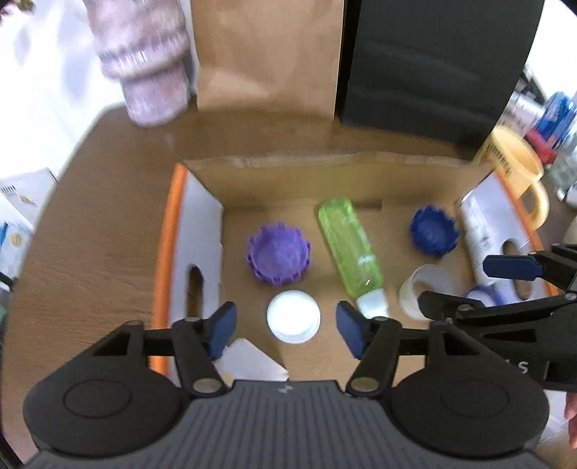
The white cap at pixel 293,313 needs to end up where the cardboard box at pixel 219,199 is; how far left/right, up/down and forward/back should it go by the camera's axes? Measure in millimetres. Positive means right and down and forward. (-69, -95, 46)
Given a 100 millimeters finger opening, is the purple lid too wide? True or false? false
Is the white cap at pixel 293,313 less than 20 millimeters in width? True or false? false
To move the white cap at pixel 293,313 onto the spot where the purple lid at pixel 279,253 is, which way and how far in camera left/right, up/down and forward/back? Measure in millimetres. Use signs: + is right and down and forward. (-11, -45, 21)
